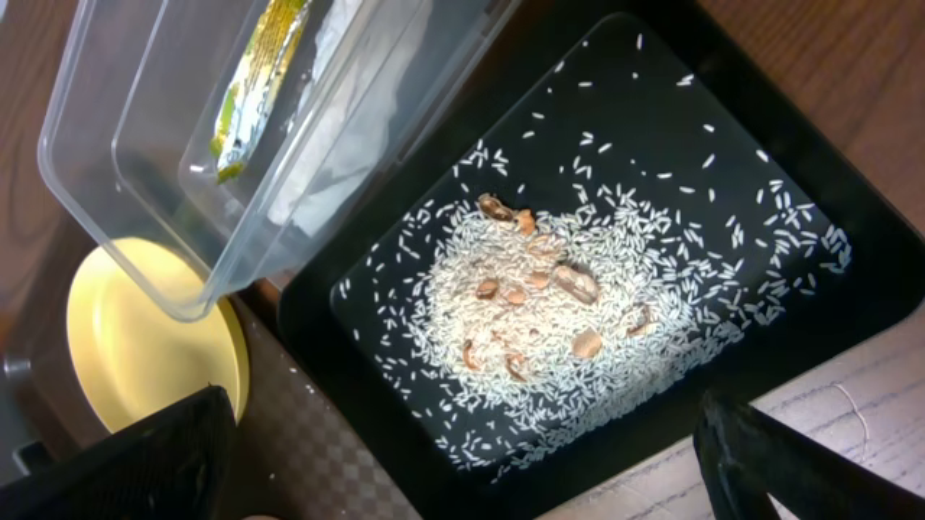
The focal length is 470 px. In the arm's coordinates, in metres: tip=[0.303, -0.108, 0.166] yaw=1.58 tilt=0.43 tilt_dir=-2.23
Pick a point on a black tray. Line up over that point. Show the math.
Black tray: pixel (875, 295)
Where the gripper would land: (568, 274)
Offset right in the picture ≈ 0.131 m
Offset up in the picture ≈ 0.002 m
Picture right, in the arm's axes = (cos(yaw), sin(yaw)) = (cos(1.58), sin(1.58)) = (-0.009, 1.000)
Picture up, in the arm's axes = (-sin(yaw), cos(yaw)) = (-1.000, -0.009)
Move = offset right · picture right + offset up · picture up = 0.131 · (-0.009, 1.000) + 0.002 · (-1.000, -0.009) = (-0.003, 0.131) m
New position = tip + move = (0.303, -0.108) + (-0.003, 0.131) = (0.300, 0.023) m
Length of the move = √((-0.003)² + 0.131²) = 0.131 m
Lined up to begin with (within 0.02 m)? 0.131 ≥ 0.02, so no
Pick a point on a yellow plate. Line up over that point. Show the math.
Yellow plate: pixel (149, 358)
Where the gripper would land: (568, 274)
Offset right in the picture ≈ -0.330 m
Offset up in the picture ≈ -0.095 m
Picture right, in the arm's axes = (cos(yaw), sin(yaw)) = (cos(1.58), sin(1.58)) = (-0.009, 1.000)
Picture up, in the arm's axes = (-sin(yaw), cos(yaw)) = (-1.000, -0.009)
Move = offset right · picture right + offset up · picture up = -0.330 · (-0.009, 1.000) + (-0.095) · (-1.000, -0.009) = (0.098, -0.329) m
New position = tip + move = (0.303, -0.108) + (0.098, -0.329) = (0.401, -0.437) m
Length of the move = √(0.098² + (-0.329)²) = 0.343 m
Lined up to begin with (within 0.02 m)? 0.343 ≥ 0.02, so no
